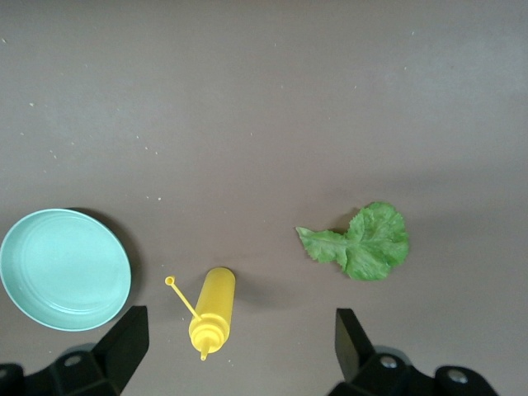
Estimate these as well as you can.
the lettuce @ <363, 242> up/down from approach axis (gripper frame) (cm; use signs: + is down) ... 4.1
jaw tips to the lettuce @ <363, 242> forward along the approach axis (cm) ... 31.2
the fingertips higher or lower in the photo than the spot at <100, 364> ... higher
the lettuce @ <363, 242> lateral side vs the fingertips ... right
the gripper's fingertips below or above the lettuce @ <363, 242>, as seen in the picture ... below
